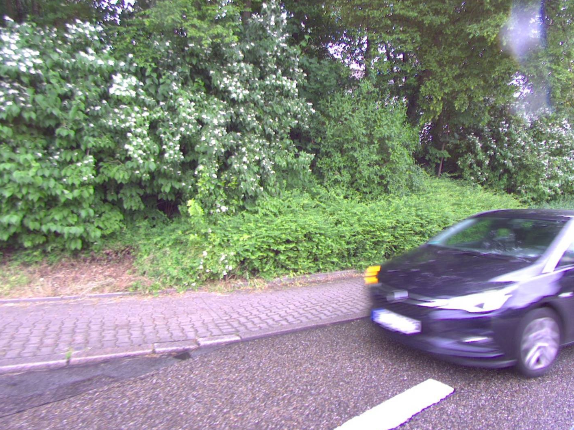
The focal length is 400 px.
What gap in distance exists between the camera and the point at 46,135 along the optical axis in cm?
589

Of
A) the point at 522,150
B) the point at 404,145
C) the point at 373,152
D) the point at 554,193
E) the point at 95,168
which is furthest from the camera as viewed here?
the point at 554,193

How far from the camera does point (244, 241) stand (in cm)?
649

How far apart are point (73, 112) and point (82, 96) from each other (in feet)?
1.75

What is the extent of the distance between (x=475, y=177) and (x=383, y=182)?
200 inches

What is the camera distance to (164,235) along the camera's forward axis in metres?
6.64

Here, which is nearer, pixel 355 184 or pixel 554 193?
pixel 355 184

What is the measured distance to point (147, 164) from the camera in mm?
5791

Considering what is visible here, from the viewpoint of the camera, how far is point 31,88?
5659 millimetres

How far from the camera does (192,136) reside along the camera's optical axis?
647 centimetres

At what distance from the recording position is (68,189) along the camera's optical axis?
586 cm

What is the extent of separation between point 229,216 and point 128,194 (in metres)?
1.67

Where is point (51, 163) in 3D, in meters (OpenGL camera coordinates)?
(-3.43, 0.72, -5.79)

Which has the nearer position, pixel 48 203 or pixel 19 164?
pixel 19 164

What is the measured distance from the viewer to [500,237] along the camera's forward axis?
5.64 meters

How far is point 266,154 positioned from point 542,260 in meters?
4.87

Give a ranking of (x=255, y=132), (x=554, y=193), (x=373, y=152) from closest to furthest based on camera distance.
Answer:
(x=255, y=132)
(x=373, y=152)
(x=554, y=193)

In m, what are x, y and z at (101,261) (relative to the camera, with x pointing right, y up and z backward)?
(-2.93, -0.71, -6.35)

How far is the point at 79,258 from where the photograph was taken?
6.35m

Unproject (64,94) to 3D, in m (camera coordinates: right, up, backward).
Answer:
(-3.54, 1.84, -6.29)

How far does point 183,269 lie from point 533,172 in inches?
428

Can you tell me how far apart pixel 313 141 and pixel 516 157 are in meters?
7.17
